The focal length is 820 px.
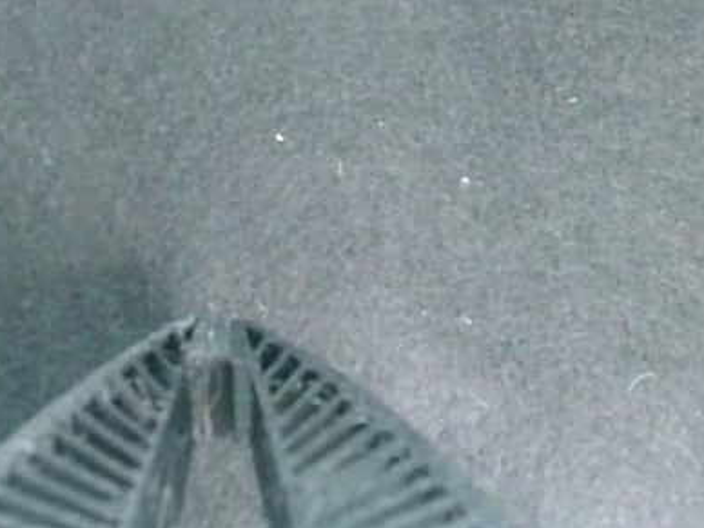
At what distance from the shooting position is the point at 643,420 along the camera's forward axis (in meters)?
0.151

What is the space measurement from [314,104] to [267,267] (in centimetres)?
3.0

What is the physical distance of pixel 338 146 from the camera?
142 mm

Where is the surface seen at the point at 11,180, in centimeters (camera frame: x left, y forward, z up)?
(5.7, 13.2, 1.4)

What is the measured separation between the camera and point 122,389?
10.9 centimetres

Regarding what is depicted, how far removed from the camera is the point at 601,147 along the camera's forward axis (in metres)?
0.151

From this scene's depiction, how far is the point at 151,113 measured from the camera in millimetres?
137

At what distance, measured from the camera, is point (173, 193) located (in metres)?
0.137

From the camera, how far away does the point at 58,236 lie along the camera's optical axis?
0.133m

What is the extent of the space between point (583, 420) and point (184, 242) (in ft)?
0.250

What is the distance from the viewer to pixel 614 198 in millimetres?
151

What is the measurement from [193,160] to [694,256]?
0.301ft

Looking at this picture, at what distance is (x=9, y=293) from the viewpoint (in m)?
0.132

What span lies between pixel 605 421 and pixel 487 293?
1.20 inches

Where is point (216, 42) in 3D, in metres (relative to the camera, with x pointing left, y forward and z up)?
(0.023, 0.139, 0.038)

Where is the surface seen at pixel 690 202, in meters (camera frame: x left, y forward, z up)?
(-0.061, 0.154, 0.011)

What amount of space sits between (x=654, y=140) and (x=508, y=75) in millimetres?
29

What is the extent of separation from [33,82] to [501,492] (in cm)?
10.6
